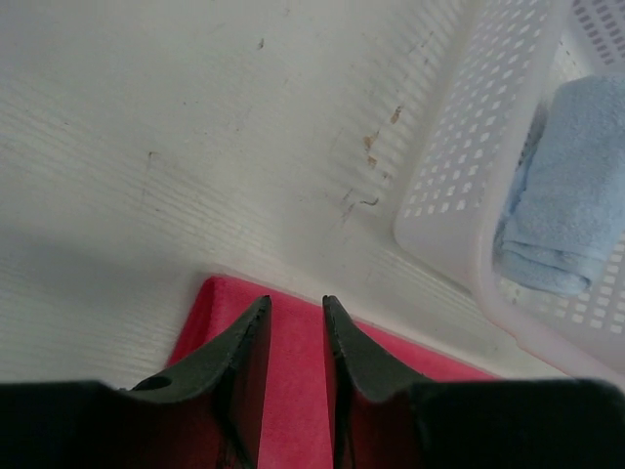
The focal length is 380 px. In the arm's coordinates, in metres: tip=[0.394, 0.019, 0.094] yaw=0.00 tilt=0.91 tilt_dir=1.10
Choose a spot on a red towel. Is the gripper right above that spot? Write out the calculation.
Red towel: pixel (296, 425)
Where the gripper would land: (232, 272)
Error right in the picture ≈ 0.042 m
Error up in the picture ≈ -0.104 m
Picture right, in the arm's axes = (cos(yaw), sin(yaw)) = (cos(0.00), sin(0.00)) = (1.000, 0.000)
Picture up, in the arm's axes = (-sin(yaw), cos(yaw)) = (0.000, 1.000)
Move = error right * picture right + error up * picture up = 0.042 * (1.000, 0.000) + (-0.104) * (0.000, 1.000) = (0.042, -0.104) m
Target = tip + move = (0.394, 0.019) + (0.042, -0.104) = (0.436, -0.085) m
Length of the move = sqrt(0.042^2 + (-0.104)^2) = 0.112 m
Lined up (within 0.02 m)? 0.112 >= 0.02, so no
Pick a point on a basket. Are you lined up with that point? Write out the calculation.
Basket: pixel (532, 46)
Where the gripper would land: (232, 272)
Error right in the picture ≈ 0.127 m
Error up in the picture ≈ 0.119 m
Picture right, in the arm's axes = (cos(yaw), sin(yaw)) = (cos(0.00), sin(0.00)) = (1.000, 0.000)
Picture up, in the arm's axes = (-sin(yaw), cos(yaw)) = (0.000, 1.000)
Move = error right * picture right + error up * picture up = 0.127 * (1.000, 0.000) + 0.119 * (0.000, 1.000) = (0.127, 0.119) m
Target = tip + move = (0.394, 0.019) + (0.127, 0.119) = (0.521, 0.138) m
Length of the move = sqrt(0.127^2 + 0.119^2) = 0.174 m
Lined up (within 0.02 m)? 0.174 >= 0.02, so no
